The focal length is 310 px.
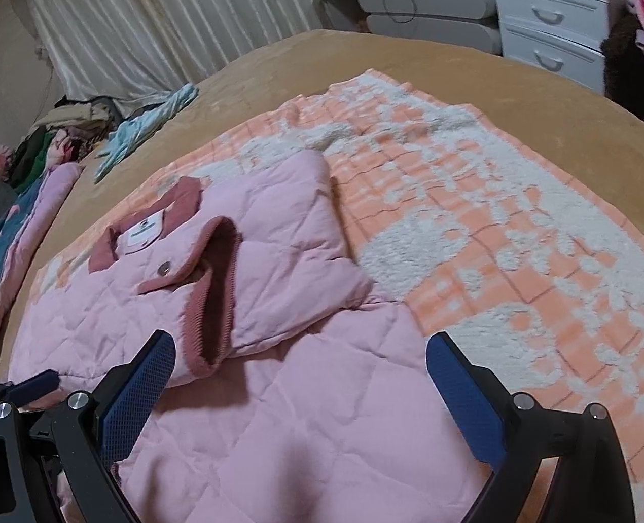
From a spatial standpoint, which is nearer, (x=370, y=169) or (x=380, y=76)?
(x=370, y=169)

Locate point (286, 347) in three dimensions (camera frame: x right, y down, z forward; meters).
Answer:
(-0.024, 0.061, 0.212)

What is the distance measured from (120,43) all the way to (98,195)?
76.62 inches

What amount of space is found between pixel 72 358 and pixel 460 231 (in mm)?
379

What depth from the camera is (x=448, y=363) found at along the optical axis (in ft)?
0.318

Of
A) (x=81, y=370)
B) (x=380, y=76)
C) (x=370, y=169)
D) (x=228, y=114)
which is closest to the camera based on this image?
(x=81, y=370)

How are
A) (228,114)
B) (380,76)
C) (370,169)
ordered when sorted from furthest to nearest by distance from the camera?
(228,114) > (380,76) > (370,169)

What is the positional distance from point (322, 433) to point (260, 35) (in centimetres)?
273.6

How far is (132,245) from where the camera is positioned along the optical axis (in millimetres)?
408

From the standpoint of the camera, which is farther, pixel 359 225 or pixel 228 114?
pixel 228 114

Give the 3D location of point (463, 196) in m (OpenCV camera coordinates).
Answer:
(0.136, -0.060, 0.271)

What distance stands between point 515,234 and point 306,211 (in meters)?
0.182

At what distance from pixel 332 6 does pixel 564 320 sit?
2887 millimetres

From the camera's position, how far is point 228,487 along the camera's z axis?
0.504 feet

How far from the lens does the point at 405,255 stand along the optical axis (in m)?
0.251

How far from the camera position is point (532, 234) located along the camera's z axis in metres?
0.219

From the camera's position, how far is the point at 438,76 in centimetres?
45.5

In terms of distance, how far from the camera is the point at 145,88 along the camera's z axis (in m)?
1.948

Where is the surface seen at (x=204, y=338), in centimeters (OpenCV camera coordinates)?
(-8.3, 5.6, 20.6)

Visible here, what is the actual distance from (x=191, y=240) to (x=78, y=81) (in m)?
2.659

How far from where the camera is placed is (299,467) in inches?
6.01

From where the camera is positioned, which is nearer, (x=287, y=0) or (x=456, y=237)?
(x=456, y=237)

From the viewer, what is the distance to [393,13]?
1.347 metres
